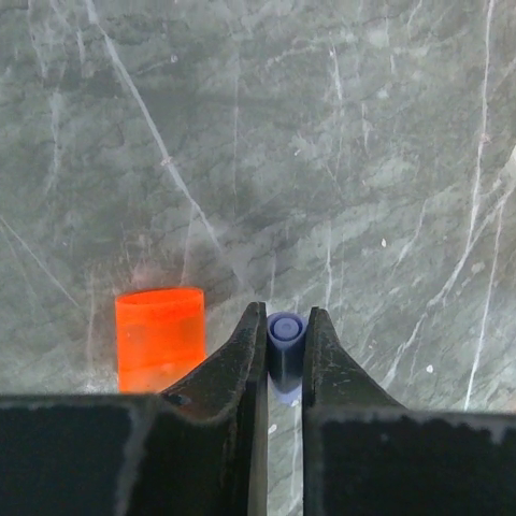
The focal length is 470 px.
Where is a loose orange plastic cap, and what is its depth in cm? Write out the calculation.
Location: (161, 337)
Endpoints: (117, 341), (206, 338)
Size in the image = √((206 - 117)² + (341 - 338)²) = 89 px
Actual size ≈ 2.6 cm
Distance from the camera = focal length × actual size / size in the image = 470 × 2.6 / 89 = 13.7 cm
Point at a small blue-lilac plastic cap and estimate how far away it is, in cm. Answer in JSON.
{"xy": [287, 343], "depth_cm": 11.9}
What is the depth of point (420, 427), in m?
0.033
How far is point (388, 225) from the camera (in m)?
0.189
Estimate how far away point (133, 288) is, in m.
0.143
